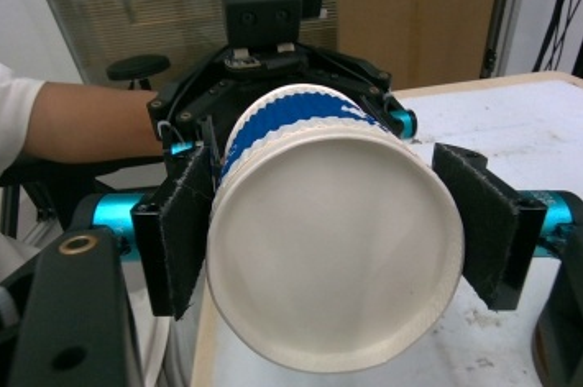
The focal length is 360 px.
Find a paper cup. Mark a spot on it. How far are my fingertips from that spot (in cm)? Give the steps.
Where the fingertips would meet: pixel (321, 216), depth ≈ 11.2 cm
Paper cup: pixel (335, 240), depth ≈ 7.8 cm
Ahead = object depth - fingertip depth = 7.8 - 11.2 = -3.4 cm
Right of the fingertips ≈ 0.0 cm
Down from the fingertips ≈ 0.3 cm
Total distance = √(ahead² + right² + down²) = √((-3.4)² + 0.0² + 0.3²) = 3.4 cm
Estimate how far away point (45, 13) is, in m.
1.610
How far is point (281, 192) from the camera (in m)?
0.074
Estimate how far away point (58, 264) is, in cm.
6.0
